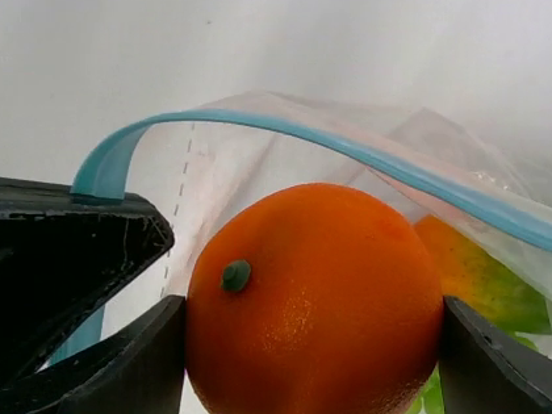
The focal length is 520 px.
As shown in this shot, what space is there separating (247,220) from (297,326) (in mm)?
34

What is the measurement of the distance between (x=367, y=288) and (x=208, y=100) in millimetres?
258

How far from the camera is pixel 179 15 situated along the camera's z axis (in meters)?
0.36

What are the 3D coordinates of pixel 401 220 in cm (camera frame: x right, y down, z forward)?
(3.4, 0.4, 13.5)

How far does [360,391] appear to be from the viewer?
115mm

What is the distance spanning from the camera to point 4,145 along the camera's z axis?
1.330 ft

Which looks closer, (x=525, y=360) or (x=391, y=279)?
(x=525, y=360)

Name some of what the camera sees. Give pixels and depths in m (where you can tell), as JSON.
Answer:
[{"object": "blue zip strip", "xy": [434, 187]}, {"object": "orange ball", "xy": [316, 318], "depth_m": 0.115}]

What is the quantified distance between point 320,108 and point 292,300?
0.22 meters

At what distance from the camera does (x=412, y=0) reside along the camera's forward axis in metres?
0.31

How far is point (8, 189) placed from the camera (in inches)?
4.56

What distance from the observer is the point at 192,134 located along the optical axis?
1.157 ft

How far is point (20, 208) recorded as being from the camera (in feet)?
0.36

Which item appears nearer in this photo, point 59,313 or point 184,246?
point 59,313

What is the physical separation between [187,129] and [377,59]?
13.3 centimetres

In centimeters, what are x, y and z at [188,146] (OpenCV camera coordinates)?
(-5.7, -4.0, 35.3)

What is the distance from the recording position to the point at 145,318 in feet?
0.41

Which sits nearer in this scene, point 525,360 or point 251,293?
point 525,360
